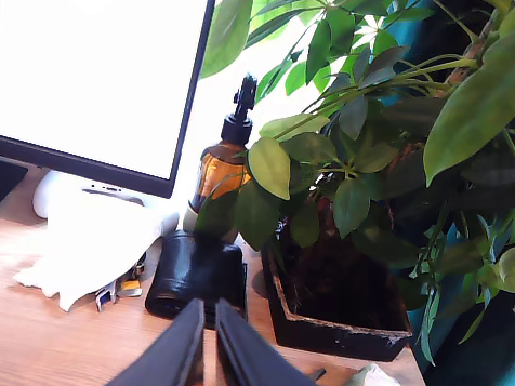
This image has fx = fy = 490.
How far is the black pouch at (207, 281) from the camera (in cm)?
48.5
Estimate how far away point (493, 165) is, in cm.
34.3
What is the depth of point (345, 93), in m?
0.387
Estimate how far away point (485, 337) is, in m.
0.620
